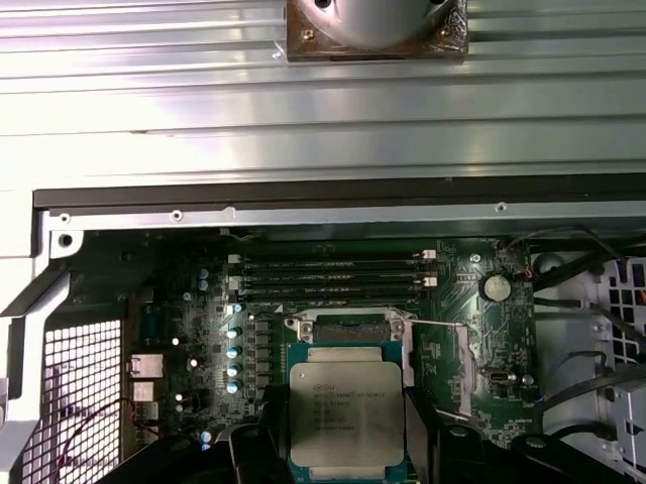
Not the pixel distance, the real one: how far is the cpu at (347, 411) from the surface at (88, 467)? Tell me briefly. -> That's roughly 7.5 inches.
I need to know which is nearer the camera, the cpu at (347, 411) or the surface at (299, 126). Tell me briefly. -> It's the cpu at (347, 411).
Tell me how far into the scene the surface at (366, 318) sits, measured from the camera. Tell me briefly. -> Approximately 12.3 inches.
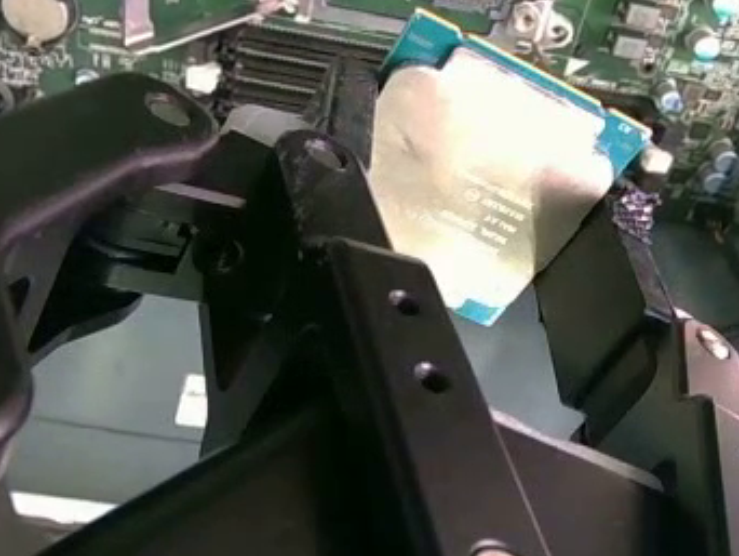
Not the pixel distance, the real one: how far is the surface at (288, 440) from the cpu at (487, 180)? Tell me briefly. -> That's roughly 3.0 inches.
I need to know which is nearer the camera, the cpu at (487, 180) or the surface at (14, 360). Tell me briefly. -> It's the surface at (14, 360).
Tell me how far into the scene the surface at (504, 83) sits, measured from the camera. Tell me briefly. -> Approximately 5.1 inches.
